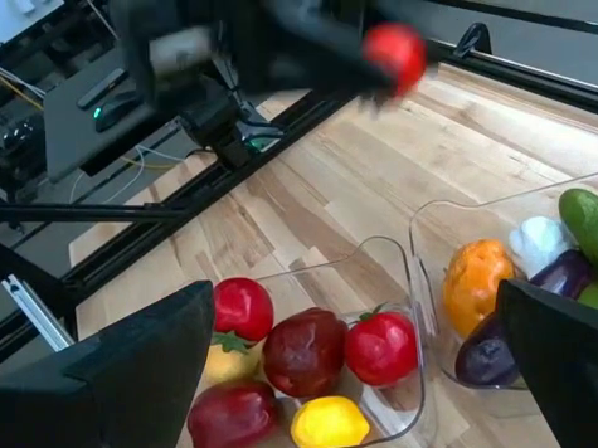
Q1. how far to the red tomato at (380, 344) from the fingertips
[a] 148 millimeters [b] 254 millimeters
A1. [b] 254 millimeters

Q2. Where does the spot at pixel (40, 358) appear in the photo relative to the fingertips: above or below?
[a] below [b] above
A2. [a] below

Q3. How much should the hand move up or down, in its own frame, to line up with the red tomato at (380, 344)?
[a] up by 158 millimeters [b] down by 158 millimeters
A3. [b] down by 158 millimeters

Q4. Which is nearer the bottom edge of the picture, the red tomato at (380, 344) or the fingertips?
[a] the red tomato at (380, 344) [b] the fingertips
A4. [a] the red tomato at (380, 344)

